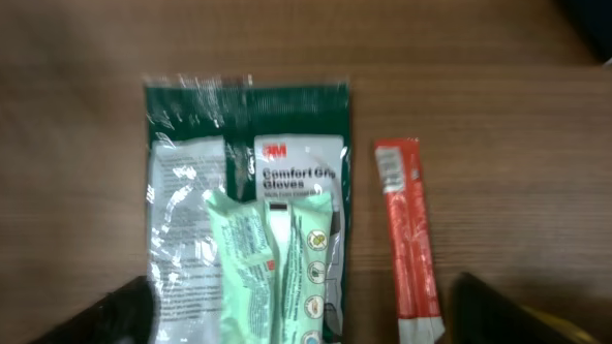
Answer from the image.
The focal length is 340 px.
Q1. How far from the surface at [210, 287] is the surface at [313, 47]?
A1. 17.9cm

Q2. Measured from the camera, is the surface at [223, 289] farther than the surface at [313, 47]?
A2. no

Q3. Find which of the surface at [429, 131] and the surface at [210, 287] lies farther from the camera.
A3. the surface at [429, 131]

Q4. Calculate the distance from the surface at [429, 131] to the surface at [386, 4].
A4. 10.2cm

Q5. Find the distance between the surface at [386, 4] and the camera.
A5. 25.2cm

